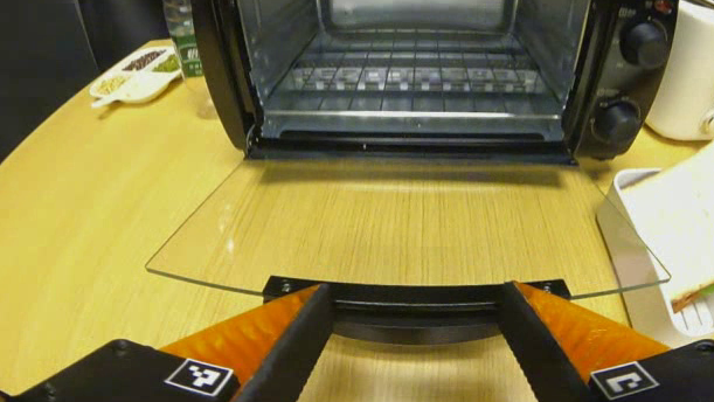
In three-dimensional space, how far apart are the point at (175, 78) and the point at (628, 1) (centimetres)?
The straight-line distance between the point at (175, 78) and the point at (628, 1) is 52.6 cm.
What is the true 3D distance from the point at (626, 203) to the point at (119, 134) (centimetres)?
The point at (119, 134) lies at a distance from the point at (626, 203) of about 49.2 cm.
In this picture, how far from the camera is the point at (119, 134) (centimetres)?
From where the picture was taken, the point at (119, 134) is about 37.1 cm away.
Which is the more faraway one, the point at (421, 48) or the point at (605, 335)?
Of the point at (421, 48) and the point at (605, 335), the more remote from the camera is the point at (421, 48).
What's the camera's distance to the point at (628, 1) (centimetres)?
The camera sees the point at (628, 1) at a depth of 14.7 cm.
